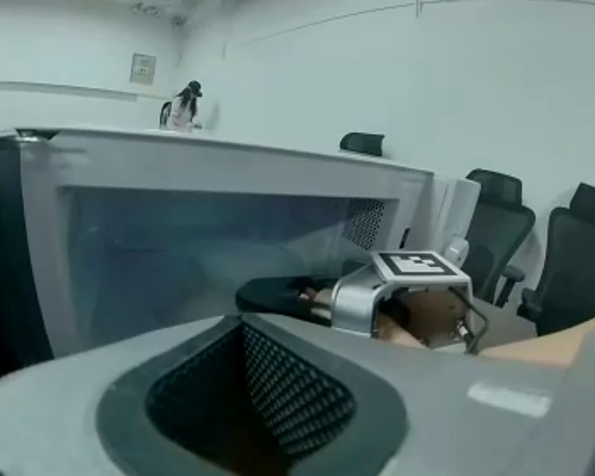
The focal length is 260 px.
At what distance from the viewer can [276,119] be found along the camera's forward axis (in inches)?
93.89

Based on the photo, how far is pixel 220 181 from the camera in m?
0.143

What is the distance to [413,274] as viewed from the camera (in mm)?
192

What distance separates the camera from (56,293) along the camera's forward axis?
10.9cm

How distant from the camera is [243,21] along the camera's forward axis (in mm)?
2465

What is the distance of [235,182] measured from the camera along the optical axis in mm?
149

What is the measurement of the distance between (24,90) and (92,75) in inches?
45.38

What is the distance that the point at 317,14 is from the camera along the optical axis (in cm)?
187.5

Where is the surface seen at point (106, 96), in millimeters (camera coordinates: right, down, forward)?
(-3092, -2326, 3039)

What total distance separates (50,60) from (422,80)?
4.841 m

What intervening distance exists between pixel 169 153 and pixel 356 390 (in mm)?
129

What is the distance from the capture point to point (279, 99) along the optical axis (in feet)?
7.600

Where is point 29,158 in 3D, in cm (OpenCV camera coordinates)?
(-12.1, -3.3, 7.3)

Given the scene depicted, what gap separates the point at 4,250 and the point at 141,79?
16.193 ft

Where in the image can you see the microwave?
(189, 232)

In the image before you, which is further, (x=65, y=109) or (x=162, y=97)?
(x=162, y=97)

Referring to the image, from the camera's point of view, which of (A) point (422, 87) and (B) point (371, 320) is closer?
(B) point (371, 320)

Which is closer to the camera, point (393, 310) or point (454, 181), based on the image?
point (393, 310)
